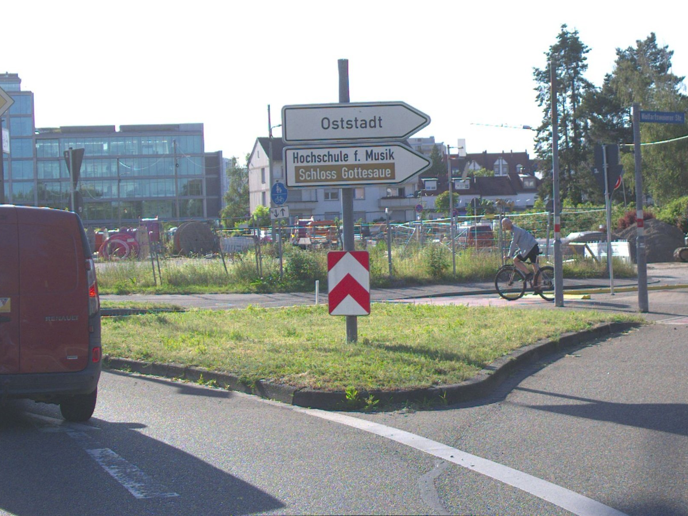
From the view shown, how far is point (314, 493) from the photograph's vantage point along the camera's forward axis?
8484mm

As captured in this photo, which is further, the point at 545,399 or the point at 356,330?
the point at 356,330

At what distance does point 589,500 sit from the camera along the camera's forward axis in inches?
322

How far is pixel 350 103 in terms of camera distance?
56.9ft

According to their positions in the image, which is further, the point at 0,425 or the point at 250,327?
the point at 250,327

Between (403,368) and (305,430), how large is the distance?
113 inches

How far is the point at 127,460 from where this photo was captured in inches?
383

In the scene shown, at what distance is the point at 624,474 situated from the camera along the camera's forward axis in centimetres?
889

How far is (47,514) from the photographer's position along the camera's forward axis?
789 cm

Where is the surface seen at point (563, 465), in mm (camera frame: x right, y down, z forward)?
(1378, 1296, 9263)

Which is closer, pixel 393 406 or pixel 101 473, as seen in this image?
pixel 101 473

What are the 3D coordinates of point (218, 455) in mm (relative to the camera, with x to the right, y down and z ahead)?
(-847, 1319, 9934)

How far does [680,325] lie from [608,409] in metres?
9.69

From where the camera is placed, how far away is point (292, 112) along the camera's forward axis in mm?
17006

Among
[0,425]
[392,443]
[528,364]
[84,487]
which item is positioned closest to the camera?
[84,487]

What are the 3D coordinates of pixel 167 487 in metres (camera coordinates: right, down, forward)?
(-1.04, 1.35, 8.70)

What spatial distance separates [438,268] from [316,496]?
3050 centimetres

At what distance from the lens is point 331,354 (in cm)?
1564

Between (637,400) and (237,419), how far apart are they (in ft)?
11.6

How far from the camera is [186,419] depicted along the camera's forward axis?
39.1ft

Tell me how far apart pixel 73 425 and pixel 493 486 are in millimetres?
4234

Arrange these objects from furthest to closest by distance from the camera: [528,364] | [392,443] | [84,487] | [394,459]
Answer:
[528,364]
[392,443]
[394,459]
[84,487]

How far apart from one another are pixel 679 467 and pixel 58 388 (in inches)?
182
